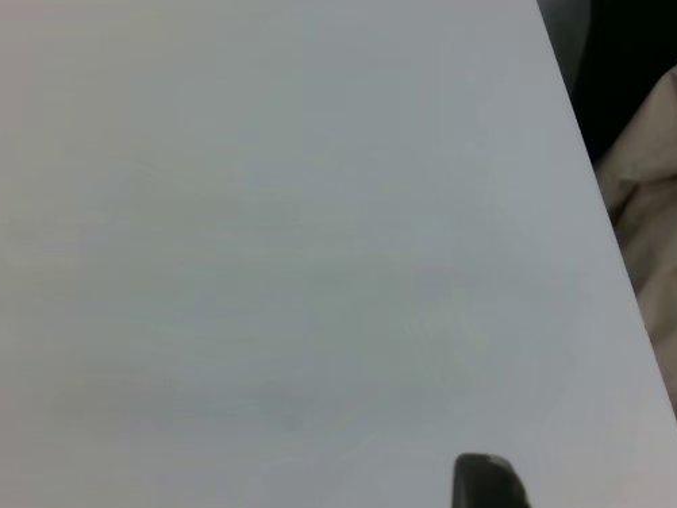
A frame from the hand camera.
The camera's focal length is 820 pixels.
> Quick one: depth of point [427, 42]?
66.8 cm
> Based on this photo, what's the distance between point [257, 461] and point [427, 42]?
36.8 cm
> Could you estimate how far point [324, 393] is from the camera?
49.9 cm
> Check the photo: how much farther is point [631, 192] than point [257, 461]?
34.0 cm
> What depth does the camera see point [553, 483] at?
47.9 cm
